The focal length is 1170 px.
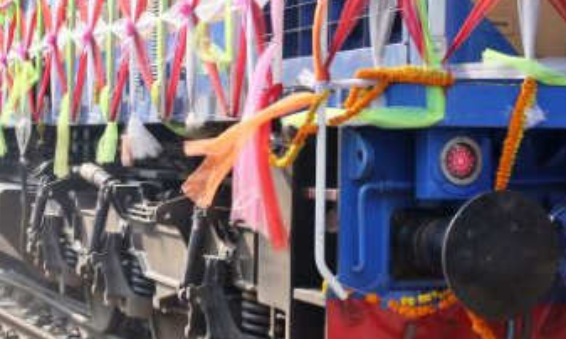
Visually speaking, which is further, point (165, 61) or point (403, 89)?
point (165, 61)

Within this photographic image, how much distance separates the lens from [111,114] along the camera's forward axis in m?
7.21

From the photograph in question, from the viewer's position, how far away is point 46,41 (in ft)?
28.7

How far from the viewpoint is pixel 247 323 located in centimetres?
561

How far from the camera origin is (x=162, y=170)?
7172 mm

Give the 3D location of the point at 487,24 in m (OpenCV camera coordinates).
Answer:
(0.83, -0.59, 4.69)

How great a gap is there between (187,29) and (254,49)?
0.89 meters

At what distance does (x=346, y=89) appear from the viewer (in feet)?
14.4

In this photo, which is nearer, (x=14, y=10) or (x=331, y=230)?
(x=331, y=230)

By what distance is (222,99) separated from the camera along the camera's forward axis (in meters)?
5.57

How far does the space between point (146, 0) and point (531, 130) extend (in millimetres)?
2895

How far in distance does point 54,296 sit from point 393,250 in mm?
6841

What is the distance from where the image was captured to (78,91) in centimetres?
804

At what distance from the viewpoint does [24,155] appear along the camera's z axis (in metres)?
9.75

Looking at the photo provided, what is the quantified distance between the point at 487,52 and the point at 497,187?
519 mm

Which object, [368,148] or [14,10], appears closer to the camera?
[368,148]

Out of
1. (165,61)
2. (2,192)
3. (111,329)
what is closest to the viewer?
(165,61)

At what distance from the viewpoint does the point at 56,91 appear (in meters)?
8.76

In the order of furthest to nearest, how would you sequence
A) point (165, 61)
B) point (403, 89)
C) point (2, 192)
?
point (2, 192) > point (165, 61) > point (403, 89)

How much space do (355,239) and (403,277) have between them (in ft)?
0.79

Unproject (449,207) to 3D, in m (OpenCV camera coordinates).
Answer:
(0.63, 0.14, 4.47)

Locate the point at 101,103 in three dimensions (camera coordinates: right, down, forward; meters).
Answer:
(-1.17, -0.43, 7.52)

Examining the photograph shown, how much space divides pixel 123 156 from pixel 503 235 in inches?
134
